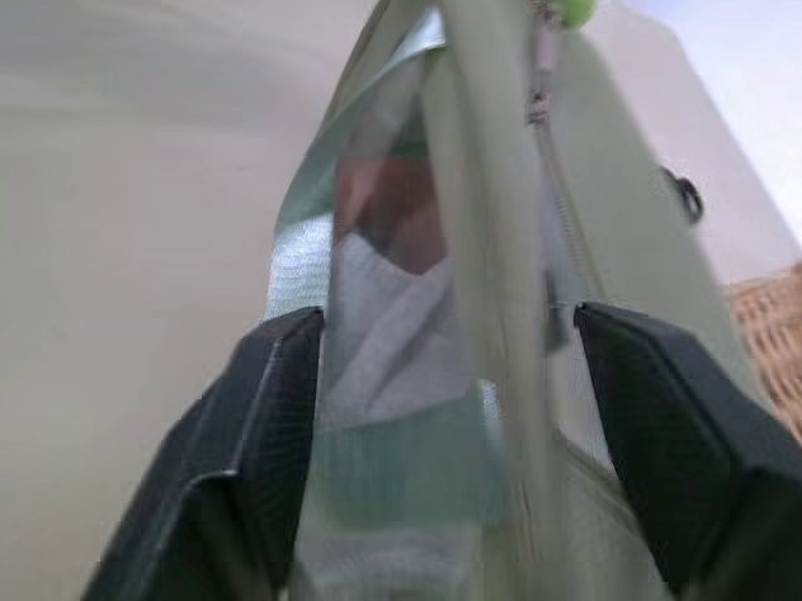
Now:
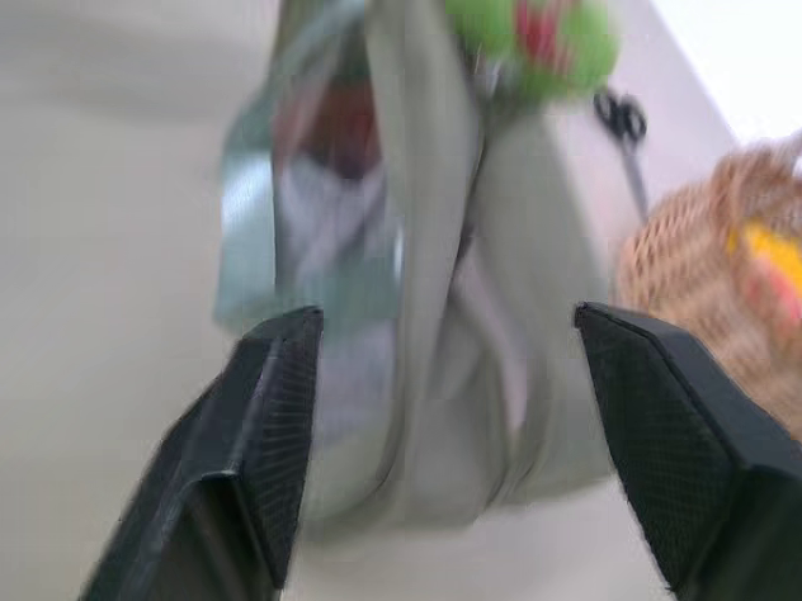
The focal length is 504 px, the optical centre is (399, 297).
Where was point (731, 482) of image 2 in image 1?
on the gripper
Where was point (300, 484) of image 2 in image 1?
on the gripper
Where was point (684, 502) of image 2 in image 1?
on the gripper
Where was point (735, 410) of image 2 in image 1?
on the gripper
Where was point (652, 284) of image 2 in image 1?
hidden
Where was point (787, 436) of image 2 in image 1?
on the gripper
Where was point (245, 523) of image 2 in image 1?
on the gripper
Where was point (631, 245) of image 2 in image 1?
hidden
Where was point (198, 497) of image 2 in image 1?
on the gripper
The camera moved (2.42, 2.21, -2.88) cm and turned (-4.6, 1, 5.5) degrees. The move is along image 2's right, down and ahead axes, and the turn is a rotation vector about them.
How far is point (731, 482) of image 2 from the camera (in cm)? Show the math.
Match in image 1: it moves with the camera, so can't triangulate
Estimated depth ≈ 5.8 cm
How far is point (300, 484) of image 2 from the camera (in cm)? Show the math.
Match in image 1: it moves with the camera, so can't triangulate
Estimated depth ≈ 7.9 cm
